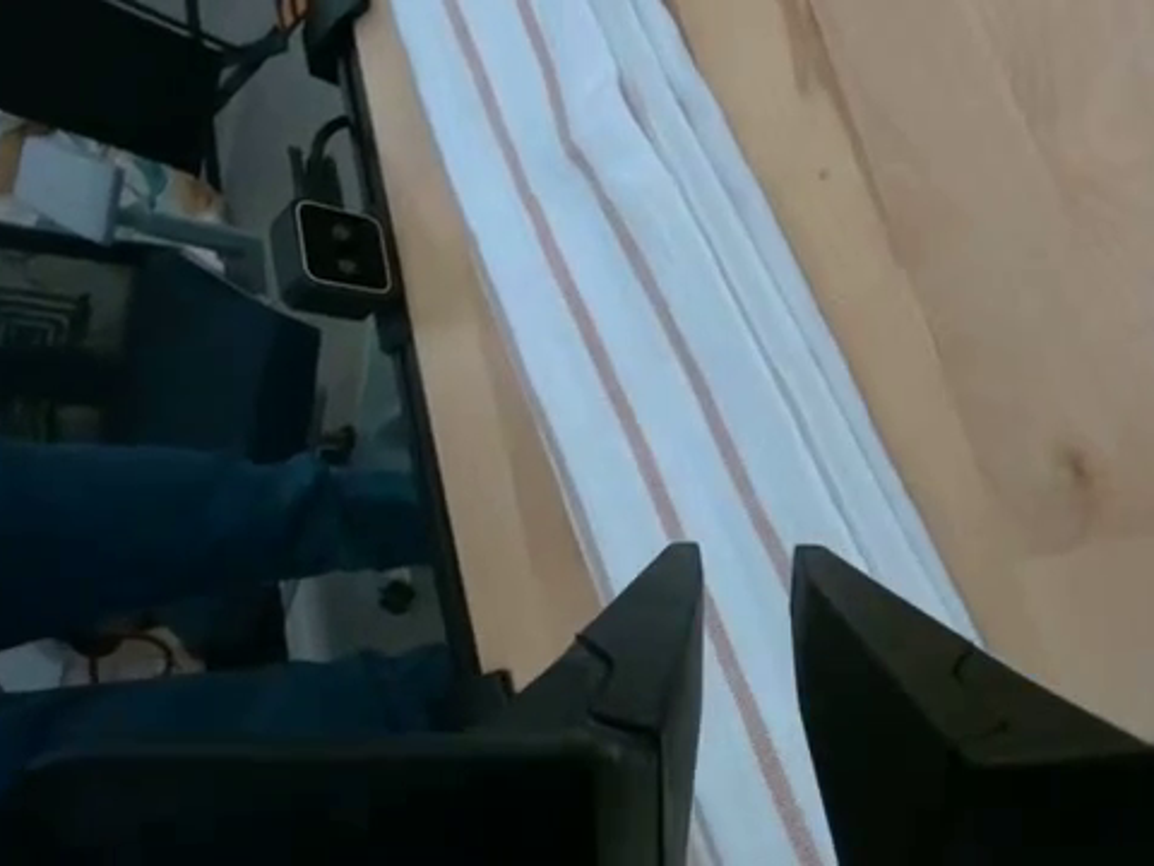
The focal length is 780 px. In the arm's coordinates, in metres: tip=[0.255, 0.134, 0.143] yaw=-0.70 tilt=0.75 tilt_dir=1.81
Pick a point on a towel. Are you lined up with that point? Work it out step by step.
Towel: at (628, 362)
Spot straight below the gripper: (1015, 523)
Gap right in the picture ≈ -0.141 m
Gap up in the picture ≈ 0.059 m
Picture right, in the arm's axes = (cos(yaw), sin(yaw)) = (cos(-0.70), sin(-0.70)) = (0.765, -0.644)
Picture up, in the arm's axes = (-sin(yaw), cos(yaw)) = (0.644, 0.765)
Move = gap right × picture right + gap up × picture up = -0.141 × (0.765, -0.644) + 0.059 × (0.644, 0.765) = (-0.070, 0.136) m
Target = tip + move = (0.255, 0.134) + (-0.070, 0.136) = (0.185, 0.270) m
Length of the move = √((-0.070)² + 0.136²) = 0.153 m
Lined up (within 0.02 m)? 0.153 ≥ 0.02, so no
